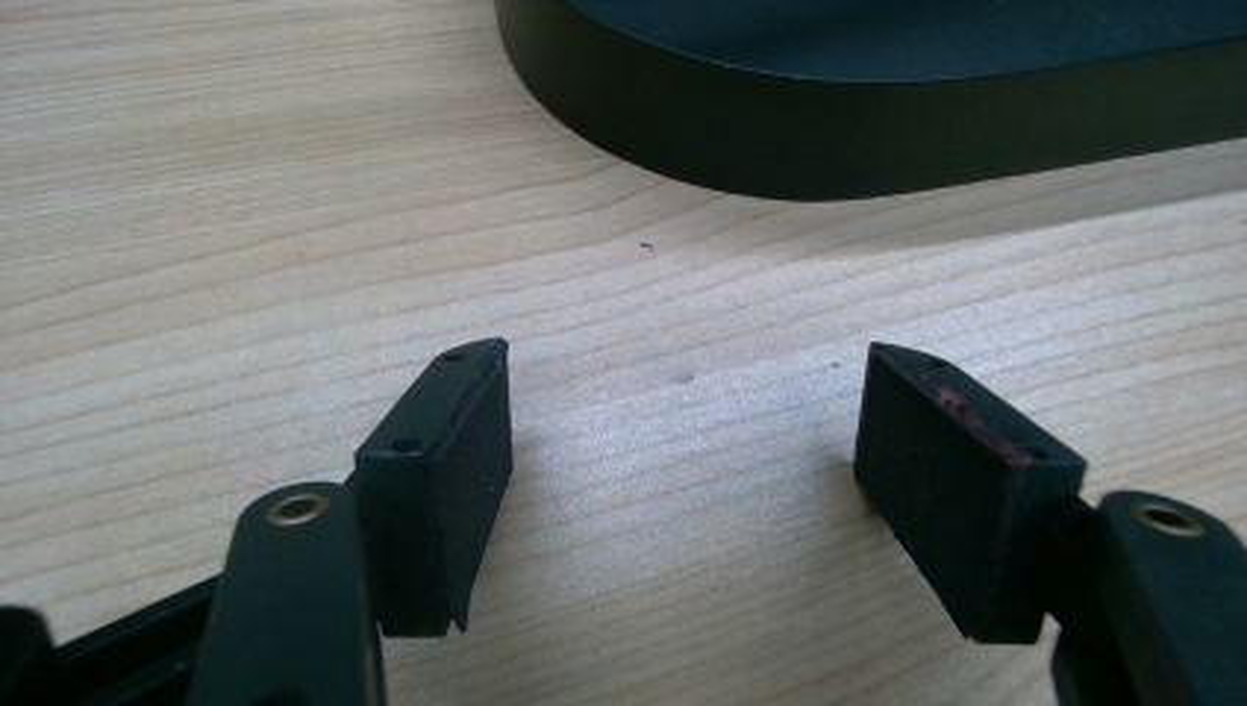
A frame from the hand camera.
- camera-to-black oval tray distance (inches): 4.5
